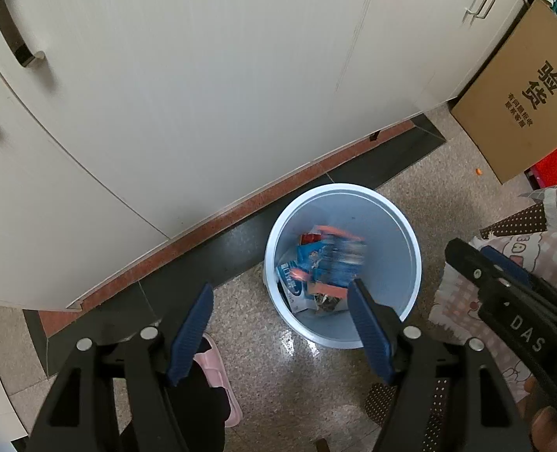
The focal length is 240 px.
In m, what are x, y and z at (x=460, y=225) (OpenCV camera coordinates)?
(0.638, 0.001, 0.664)

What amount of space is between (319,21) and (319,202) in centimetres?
27.4

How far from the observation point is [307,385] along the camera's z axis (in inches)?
19.61

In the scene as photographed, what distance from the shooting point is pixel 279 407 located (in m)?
0.474

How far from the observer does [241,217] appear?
615 mm

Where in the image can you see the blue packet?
(332, 263)

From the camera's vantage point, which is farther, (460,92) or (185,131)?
(460,92)

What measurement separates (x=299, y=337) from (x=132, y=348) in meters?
0.534

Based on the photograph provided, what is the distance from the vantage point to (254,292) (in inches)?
22.07

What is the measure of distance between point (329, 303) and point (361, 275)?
0.324 feet

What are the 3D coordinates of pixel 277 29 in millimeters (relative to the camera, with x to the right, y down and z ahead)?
(-1, -207, 190)

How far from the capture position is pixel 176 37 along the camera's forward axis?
0.144m

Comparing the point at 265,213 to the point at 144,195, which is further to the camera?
the point at 265,213

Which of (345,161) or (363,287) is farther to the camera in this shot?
(345,161)

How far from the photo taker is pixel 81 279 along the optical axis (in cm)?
38.2

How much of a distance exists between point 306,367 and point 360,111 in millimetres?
616

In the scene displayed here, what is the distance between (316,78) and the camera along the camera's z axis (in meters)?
0.301

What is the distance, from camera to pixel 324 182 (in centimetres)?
66.4
